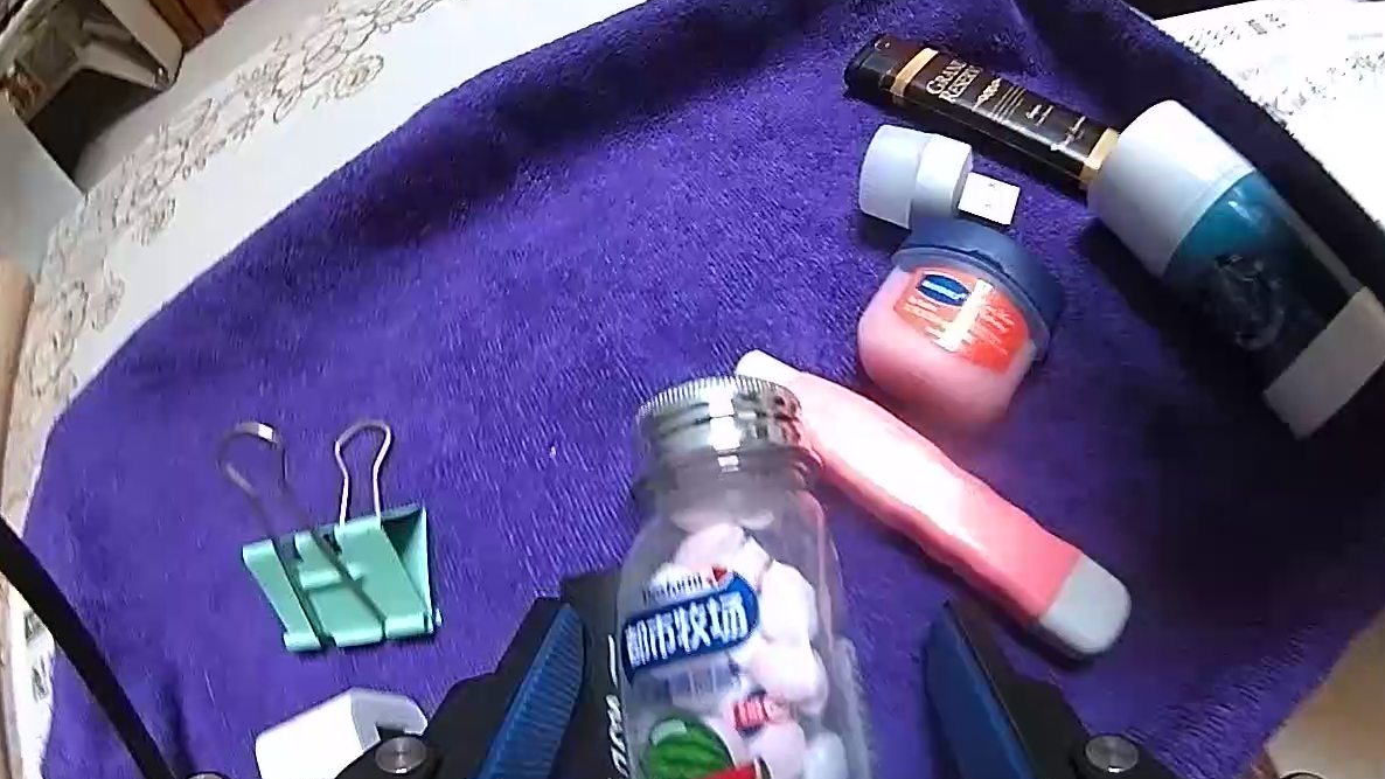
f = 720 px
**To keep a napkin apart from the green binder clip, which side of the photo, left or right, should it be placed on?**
right

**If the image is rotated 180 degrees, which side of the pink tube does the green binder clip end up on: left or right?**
right

